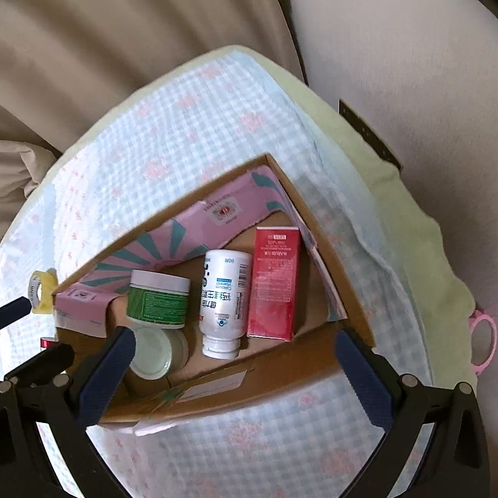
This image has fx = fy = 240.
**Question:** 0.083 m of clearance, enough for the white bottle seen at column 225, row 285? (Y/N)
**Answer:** Y

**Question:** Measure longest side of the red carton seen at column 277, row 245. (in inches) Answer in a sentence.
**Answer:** Based on the photo, the length of the red carton seen at column 277, row 245 is estimated at 4.1 in.

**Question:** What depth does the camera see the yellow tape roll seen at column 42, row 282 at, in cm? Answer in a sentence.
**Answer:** From where the picture was taken, the yellow tape roll seen at column 42, row 282 is about 36.2 cm away.

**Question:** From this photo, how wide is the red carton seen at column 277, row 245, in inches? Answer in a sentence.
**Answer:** The true width of the red carton seen at column 277, row 245 is 1.6 in.

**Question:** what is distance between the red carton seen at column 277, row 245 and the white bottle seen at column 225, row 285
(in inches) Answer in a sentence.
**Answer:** The red carton seen at column 277, row 245 and the white bottle seen at column 225, row 285 sit about 2.4 in from each other.

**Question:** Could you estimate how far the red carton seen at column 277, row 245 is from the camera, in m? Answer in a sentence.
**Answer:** Along the camera's viewing axis, the red carton seen at column 277, row 245 is 0.218 m out.

